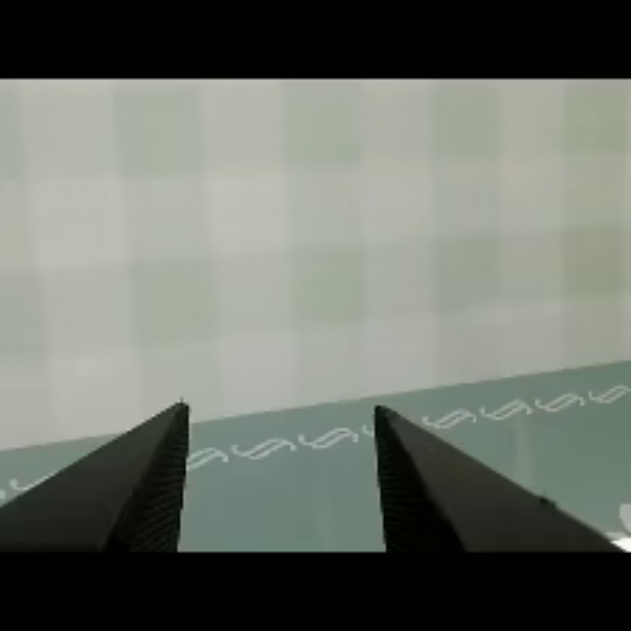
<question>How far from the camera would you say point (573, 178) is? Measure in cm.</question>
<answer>36.6 cm</answer>
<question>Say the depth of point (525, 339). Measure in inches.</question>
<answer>14.6 in</answer>
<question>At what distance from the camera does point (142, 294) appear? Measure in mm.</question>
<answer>312 mm</answer>
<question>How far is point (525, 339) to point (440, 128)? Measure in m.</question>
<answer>0.123 m</answer>
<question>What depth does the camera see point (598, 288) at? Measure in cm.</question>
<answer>37.9 cm</answer>
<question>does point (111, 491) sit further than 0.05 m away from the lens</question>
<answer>yes</answer>
